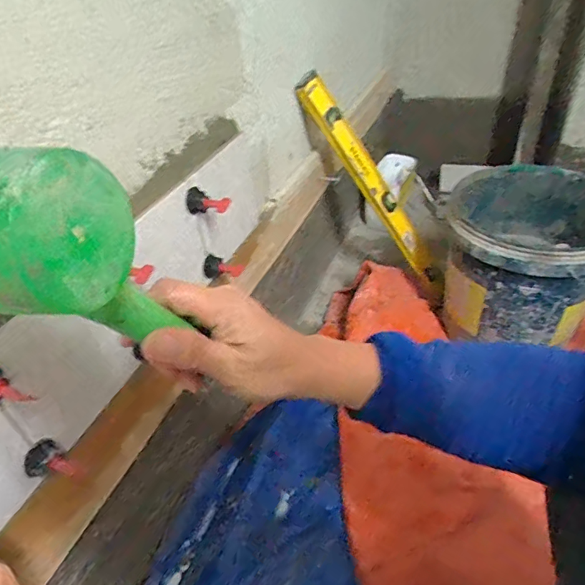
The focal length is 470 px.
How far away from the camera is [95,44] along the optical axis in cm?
41.0

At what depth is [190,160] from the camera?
568mm

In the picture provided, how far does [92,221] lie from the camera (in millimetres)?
171

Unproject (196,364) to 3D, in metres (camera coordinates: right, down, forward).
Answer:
(-0.059, 0.044, 0.285)

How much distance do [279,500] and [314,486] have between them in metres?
0.066

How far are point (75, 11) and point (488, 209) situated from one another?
2.940 feet

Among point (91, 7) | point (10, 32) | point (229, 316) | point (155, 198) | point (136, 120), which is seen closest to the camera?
point (229, 316)

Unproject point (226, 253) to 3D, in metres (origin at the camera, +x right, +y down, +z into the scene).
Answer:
(-0.091, -0.054, 0.648)

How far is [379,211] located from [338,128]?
20.9cm

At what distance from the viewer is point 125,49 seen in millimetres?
443

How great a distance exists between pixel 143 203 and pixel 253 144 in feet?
0.824

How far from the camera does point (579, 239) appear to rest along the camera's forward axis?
3.302 feet

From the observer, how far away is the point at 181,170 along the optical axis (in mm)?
557

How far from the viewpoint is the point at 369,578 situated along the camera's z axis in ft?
2.229

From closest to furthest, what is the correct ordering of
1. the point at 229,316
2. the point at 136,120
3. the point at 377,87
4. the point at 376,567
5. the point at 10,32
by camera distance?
the point at 229,316 < the point at 10,32 < the point at 136,120 < the point at 376,567 < the point at 377,87

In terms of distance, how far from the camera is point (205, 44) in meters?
0.554

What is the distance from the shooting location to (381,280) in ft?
3.484

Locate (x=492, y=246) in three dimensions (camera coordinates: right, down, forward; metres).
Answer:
(0.343, -0.078, 0.796)

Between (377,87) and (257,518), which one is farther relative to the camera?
(377,87)

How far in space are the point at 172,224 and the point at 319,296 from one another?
26.05 inches

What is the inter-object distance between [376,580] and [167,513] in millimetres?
331

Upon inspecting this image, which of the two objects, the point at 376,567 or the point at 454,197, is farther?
the point at 454,197

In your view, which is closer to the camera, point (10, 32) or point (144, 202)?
point (10, 32)
